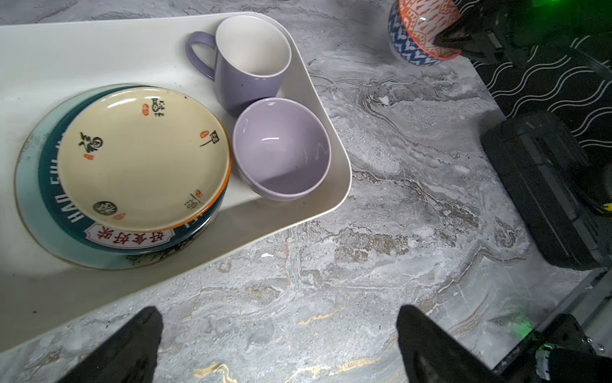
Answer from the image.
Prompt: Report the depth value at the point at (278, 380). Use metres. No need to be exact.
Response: The point at (278, 380) sits about 0.27 metres away.

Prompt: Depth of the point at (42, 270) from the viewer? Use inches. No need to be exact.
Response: Looks like 8 inches.

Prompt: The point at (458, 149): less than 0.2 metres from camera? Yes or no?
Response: No

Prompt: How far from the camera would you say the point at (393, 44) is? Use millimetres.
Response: Looks like 386 millimetres.

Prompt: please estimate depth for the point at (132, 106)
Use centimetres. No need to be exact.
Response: Approximately 25 centimetres.

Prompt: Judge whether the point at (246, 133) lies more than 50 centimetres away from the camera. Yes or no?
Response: No

